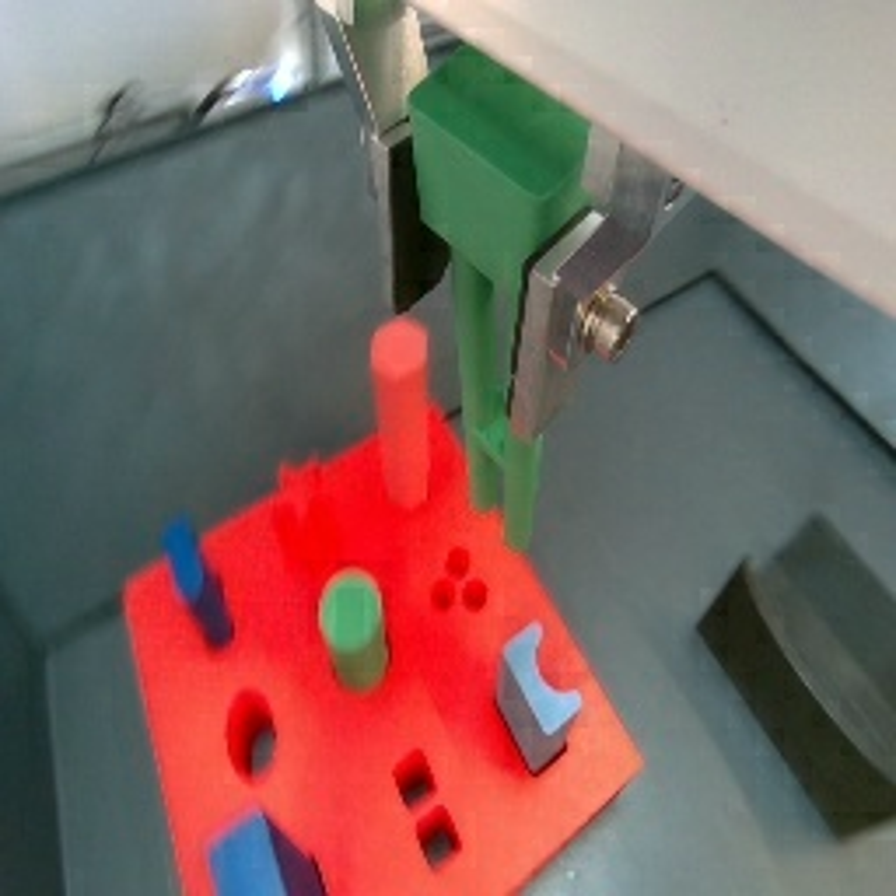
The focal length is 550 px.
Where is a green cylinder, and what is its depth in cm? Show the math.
Location: (355, 631)
Edge pixels: (324, 633), (383, 627)
Span in the image = sqrt((383 - 324)**2 + (633 - 627)**2) = 59 px
Real span ~ 3.0 cm
Depth = focal length * real span / span in the image = 550 * 3.0 / 59 = 28.0 cm
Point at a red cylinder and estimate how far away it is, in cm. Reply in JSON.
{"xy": [404, 407], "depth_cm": 31.1}
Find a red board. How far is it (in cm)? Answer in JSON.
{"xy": [355, 754], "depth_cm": 30.1}
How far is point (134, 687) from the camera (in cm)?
36.7
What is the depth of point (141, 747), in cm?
35.0
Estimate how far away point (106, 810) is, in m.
0.332
